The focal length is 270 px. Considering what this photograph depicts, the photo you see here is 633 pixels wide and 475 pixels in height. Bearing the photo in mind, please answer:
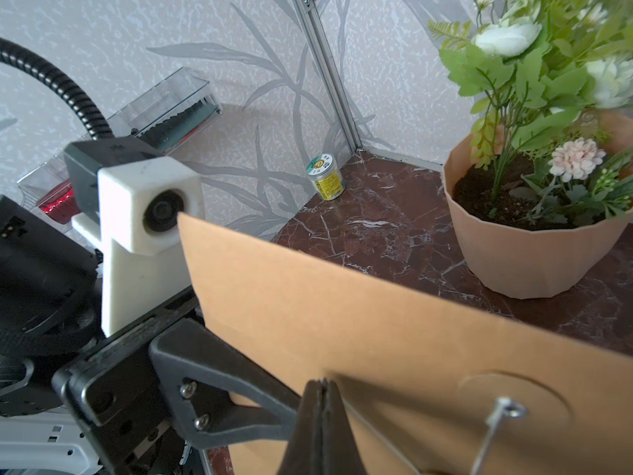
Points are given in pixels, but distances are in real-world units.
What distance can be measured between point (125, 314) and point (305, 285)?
10.7 centimetres

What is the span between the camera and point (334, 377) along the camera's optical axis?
9.8 cm

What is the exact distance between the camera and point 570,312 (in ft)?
1.193

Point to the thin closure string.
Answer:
(380,436)

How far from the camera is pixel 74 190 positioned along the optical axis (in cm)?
11.1

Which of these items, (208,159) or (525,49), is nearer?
(525,49)

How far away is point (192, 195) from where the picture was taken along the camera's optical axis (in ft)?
0.390

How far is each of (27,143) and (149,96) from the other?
207mm

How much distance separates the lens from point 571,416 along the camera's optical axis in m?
0.062

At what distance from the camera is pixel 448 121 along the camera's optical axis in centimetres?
55.7

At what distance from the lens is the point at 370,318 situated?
0.257 ft

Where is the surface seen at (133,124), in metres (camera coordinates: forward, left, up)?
(0.506, 0.343, 0.198)

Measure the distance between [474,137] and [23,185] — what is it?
0.736 meters

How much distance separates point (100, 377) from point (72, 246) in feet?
0.328

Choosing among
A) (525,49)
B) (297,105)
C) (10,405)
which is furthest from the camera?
(297,105)

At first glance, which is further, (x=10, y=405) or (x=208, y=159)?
(x=208, y=159)

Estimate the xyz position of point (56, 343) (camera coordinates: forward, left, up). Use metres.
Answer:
(0.167, 0.162, -0.061)

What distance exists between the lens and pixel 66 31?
43.5 centimetres
